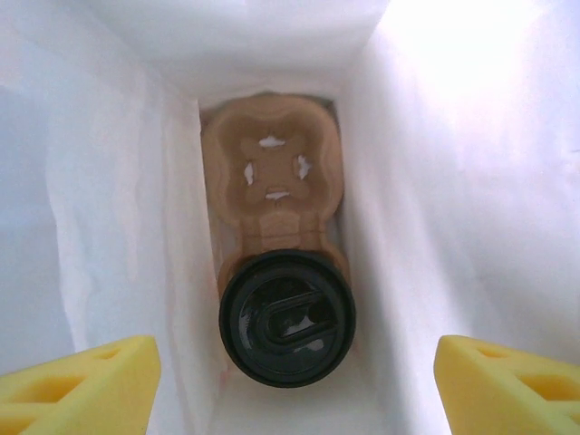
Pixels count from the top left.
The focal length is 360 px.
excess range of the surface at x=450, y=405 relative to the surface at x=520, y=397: 1 inch
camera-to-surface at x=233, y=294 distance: 9 inches
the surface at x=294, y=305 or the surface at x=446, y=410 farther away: The surface at x=294, y=305
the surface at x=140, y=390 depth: 3 inches
